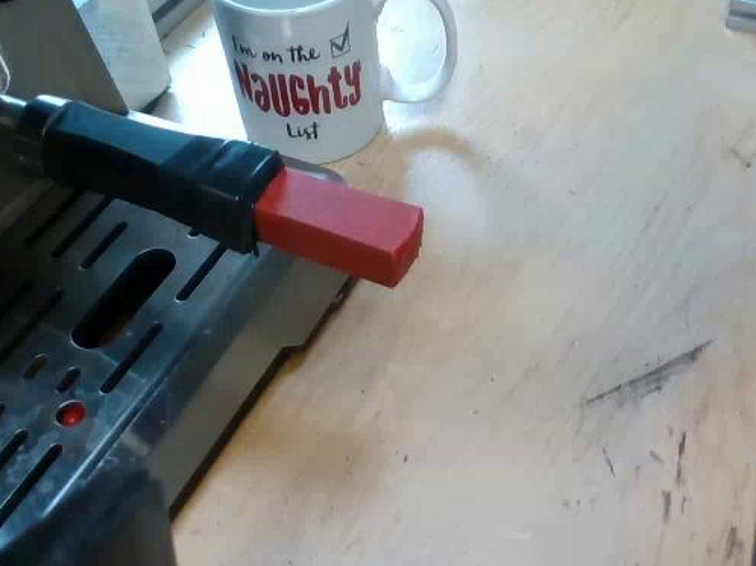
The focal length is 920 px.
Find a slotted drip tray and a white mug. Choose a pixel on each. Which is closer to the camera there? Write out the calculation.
Slotted drip tray: pixel (108, 336), depth ≈ 37.1 cm
White mug: pixel (299, 110), depth ≈ 48.2 cm
Depths: 37.1 < 48.2
Answer: slotted drip tray
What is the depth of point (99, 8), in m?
0.48
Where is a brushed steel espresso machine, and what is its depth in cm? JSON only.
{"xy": [125, 305], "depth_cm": 38.0}
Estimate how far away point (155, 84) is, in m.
0.55
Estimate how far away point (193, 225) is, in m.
0.27
